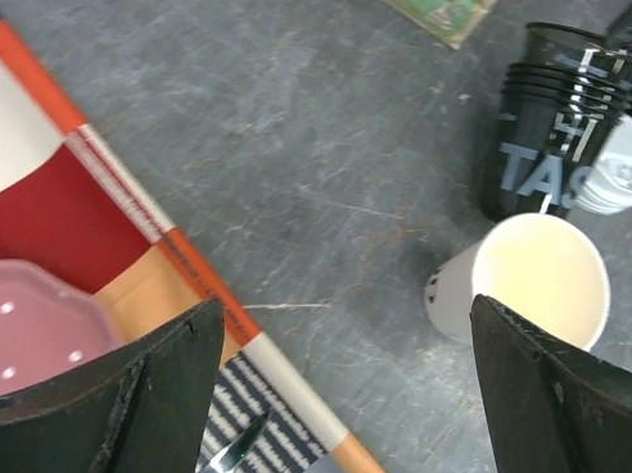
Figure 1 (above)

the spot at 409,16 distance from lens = 423 millimeters
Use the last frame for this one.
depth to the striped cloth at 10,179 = 349 millimeters
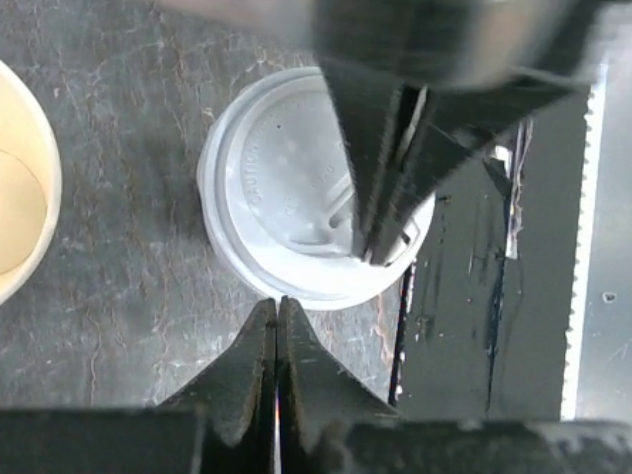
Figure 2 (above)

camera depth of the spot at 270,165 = 190 millimeters
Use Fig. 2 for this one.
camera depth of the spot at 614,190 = 376 millimeters
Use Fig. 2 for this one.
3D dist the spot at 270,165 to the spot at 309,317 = 129 millimeters
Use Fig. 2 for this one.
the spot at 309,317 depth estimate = 300 millimeters
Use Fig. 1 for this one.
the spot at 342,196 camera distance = 387 millimeters
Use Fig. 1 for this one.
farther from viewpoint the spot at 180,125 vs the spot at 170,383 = the spot at 180,125
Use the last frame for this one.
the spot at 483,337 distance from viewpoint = 337 millimeters
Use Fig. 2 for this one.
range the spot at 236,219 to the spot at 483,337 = 208 millimeters
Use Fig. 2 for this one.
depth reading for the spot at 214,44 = 288 millimeters
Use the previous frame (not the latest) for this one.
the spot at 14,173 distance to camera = 350 millimeters
